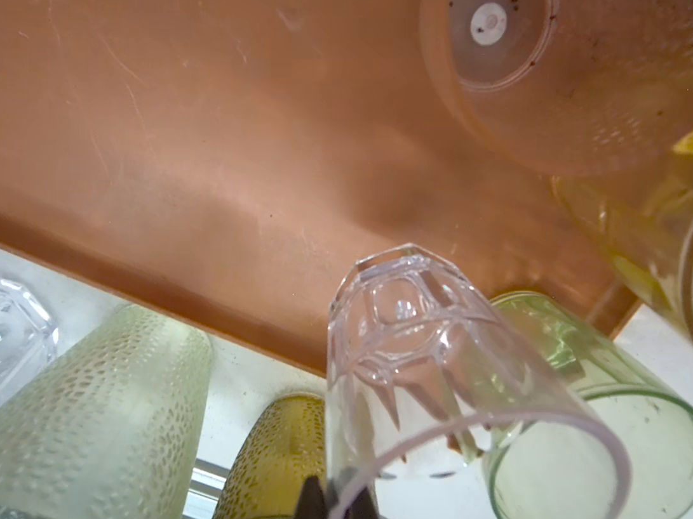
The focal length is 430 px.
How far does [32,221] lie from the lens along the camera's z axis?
0.19 m

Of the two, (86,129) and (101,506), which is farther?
(86,129)

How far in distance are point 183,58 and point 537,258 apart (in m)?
0.17

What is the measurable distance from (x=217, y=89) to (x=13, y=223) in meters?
0.11

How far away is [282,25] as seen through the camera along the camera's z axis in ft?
0.53

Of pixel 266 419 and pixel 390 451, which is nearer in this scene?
pixel 390 451

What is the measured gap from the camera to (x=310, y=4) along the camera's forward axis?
160 millimetres

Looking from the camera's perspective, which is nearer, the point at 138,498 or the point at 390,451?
the point at 390,451

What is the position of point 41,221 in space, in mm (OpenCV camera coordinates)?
(-140, -16, 189)

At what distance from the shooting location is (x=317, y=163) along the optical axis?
18.3 centimetres

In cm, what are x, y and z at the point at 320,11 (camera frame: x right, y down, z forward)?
(-1.1, -8.8, 16.1)

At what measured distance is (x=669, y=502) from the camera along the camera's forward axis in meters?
0.16

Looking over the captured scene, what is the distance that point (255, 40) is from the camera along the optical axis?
6.46 inches

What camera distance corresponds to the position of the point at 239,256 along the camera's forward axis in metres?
0.20

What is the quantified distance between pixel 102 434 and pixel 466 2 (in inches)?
7.49

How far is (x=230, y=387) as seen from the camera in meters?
0.23

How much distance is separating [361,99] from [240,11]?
5.6cm
